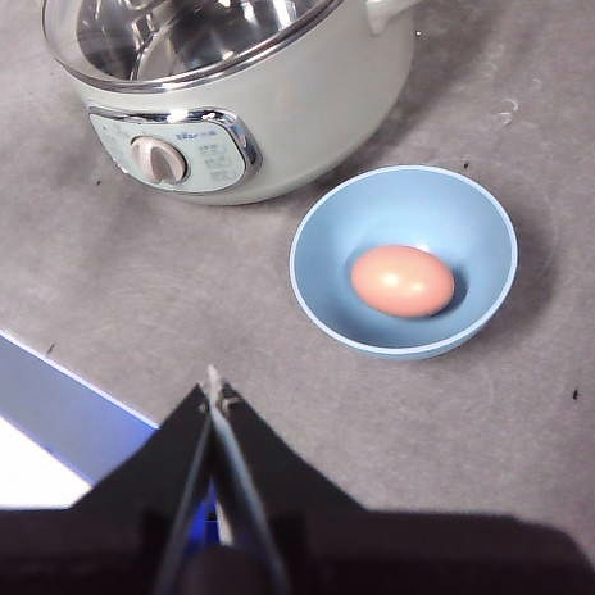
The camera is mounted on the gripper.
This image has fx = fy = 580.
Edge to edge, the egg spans 57 millimetres.
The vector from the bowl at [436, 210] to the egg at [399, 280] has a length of 55 millimetres.
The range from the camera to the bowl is 353 millimetres.
